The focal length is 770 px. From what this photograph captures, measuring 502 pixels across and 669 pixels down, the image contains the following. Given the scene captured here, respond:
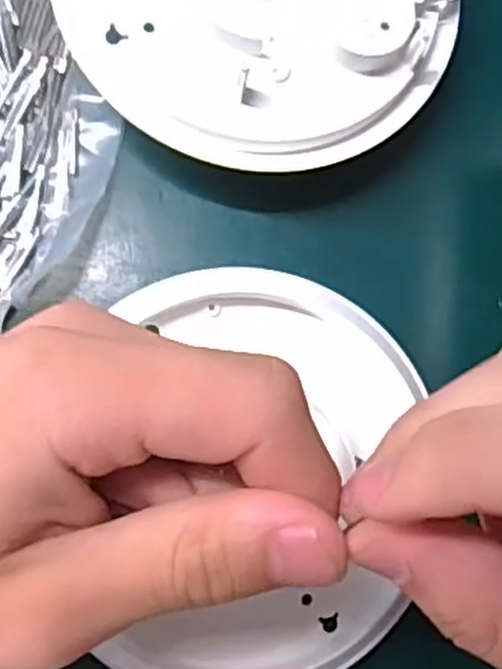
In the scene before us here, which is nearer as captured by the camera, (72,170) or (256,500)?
(256,500)

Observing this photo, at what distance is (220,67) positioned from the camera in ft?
0.757

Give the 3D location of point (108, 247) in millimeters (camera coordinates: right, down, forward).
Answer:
(-46, -28, 252)

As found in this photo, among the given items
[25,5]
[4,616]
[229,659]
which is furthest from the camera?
[25,5]

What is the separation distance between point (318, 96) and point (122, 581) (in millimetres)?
159

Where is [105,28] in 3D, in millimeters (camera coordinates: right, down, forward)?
(-42, -88, 228)

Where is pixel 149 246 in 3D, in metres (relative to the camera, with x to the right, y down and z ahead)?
(-0.033, -0.029, 0.256)

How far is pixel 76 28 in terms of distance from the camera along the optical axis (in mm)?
228

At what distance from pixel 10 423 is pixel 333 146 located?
0.149 meters

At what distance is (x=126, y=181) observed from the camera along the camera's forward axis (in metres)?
0.255

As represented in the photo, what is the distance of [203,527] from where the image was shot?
0.441 ft

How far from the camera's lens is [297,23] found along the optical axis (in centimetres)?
23.6

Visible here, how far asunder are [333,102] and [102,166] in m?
0.077

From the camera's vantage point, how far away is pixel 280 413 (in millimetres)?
133

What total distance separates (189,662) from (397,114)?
178 mm

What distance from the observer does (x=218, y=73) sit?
0.231 m

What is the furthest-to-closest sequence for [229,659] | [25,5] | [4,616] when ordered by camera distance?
[25,5]
[229,659]
[4,616]

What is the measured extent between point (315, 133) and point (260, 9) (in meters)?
0.040

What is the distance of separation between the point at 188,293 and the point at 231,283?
14 mm

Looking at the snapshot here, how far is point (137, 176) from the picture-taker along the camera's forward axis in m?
0.256

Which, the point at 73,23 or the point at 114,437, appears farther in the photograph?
the point at 73,23

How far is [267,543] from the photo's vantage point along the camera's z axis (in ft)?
0.438
